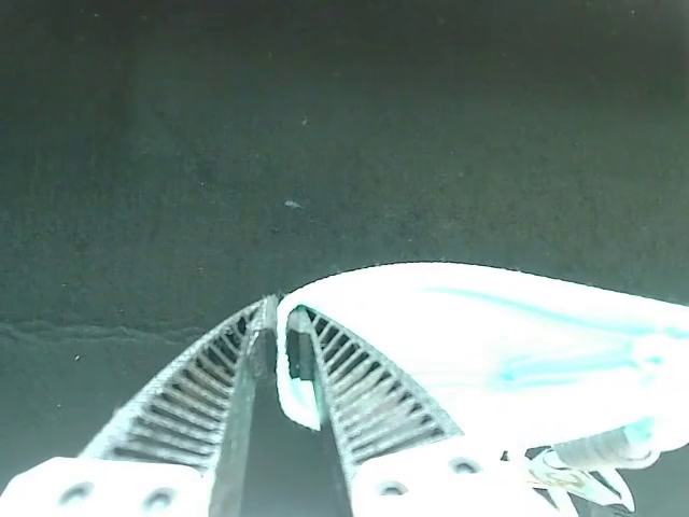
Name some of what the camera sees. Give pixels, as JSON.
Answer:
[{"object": "mint-green pouch", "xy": [484, 334]}]

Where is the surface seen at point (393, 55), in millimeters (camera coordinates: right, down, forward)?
(44, -141, 354)

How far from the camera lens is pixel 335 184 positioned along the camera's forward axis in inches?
13.48

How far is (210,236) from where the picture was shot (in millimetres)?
353

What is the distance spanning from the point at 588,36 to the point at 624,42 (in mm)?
23

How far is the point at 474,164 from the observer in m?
0.325

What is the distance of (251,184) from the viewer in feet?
1.165

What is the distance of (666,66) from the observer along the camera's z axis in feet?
1.032

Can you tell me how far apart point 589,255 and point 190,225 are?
0.267 m

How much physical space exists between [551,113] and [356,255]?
0.158 m

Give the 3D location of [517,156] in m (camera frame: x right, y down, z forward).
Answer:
(0.120, -0.062, 0.320)

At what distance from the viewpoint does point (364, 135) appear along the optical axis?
0.346 meters

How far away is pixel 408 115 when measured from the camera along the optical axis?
342mm

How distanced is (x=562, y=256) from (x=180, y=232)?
0.850 feet

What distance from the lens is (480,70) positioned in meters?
0.339
